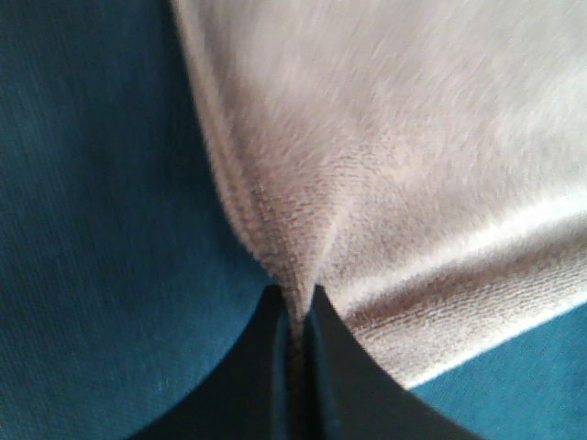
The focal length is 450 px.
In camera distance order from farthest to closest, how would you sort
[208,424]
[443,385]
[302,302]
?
[443,385], [302,302], [208,424]

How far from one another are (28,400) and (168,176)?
0.246ft

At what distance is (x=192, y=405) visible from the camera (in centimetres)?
6.7

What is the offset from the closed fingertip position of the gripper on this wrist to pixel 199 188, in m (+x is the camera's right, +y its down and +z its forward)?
(-0.028, -0.035, 0.015)

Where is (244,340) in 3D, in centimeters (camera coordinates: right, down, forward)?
(-0.9, 2.7, 8.8)

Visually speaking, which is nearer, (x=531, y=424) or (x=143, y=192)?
(x=143, y=192)

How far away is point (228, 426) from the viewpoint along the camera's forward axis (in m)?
0.061

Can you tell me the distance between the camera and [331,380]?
7.5 cm

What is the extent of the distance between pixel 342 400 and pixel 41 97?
3.99 inches

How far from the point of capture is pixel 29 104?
11.4 cm

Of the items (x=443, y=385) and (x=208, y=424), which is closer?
(x=208, y=424)

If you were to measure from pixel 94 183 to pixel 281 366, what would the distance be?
0.247 ft

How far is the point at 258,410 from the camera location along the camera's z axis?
0.065 meters

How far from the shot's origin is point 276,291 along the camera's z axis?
0.111 m

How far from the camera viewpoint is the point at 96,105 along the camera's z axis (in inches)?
4.80

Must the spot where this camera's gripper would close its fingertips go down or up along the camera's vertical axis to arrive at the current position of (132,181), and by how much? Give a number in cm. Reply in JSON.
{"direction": "up", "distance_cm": 3.7}

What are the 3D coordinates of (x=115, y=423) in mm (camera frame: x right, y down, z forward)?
(-54, 69, 140)

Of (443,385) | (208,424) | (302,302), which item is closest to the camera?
(208,424)

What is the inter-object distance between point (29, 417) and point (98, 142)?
0.082m

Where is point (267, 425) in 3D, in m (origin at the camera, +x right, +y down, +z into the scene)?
(-0.003, 0.030, 0.061)

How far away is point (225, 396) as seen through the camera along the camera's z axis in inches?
2.74

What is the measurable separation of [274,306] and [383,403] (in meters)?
0.039

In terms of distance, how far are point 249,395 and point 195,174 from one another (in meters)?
0.078

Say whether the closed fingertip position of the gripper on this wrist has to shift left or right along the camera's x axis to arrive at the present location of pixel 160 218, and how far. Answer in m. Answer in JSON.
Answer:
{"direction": "left", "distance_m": 0.039}

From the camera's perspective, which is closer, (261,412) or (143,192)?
(261,412)

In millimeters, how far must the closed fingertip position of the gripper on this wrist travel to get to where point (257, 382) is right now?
47

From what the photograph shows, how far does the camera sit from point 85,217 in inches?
4.96
